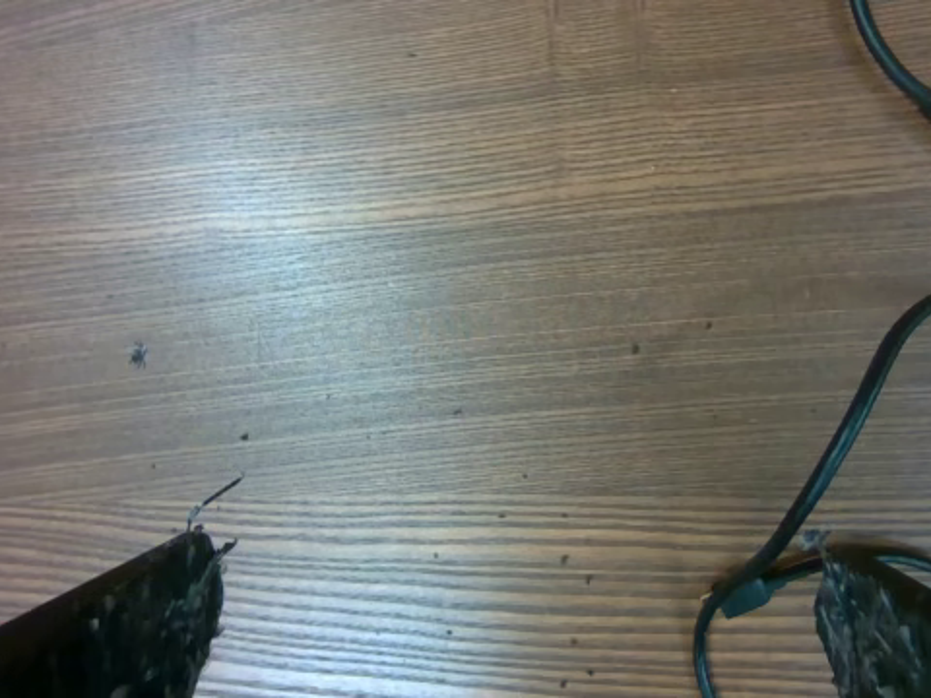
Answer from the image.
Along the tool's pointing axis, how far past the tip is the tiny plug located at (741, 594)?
12.6cm.
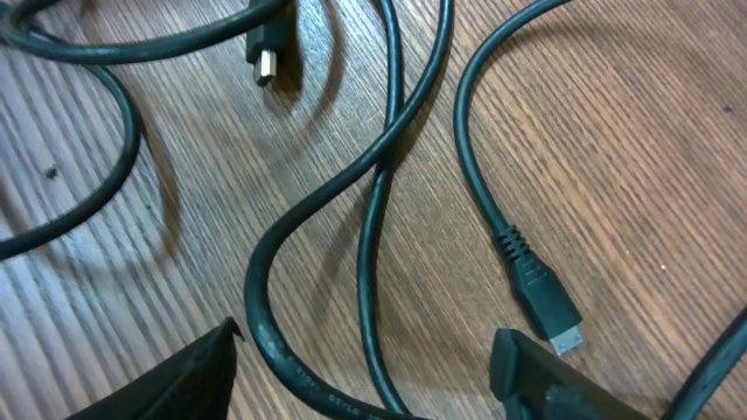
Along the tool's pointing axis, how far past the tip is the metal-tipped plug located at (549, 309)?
2.7cm.
